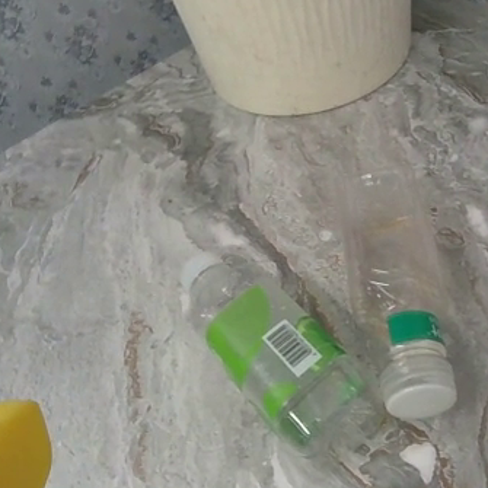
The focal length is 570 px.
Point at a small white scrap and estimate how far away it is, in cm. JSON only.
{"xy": [417, 455], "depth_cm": 31.5}
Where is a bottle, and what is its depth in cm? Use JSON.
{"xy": [276, 351], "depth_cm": 31.0}
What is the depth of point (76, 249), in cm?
47.8
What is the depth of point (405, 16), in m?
0.548
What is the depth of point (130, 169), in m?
0.540
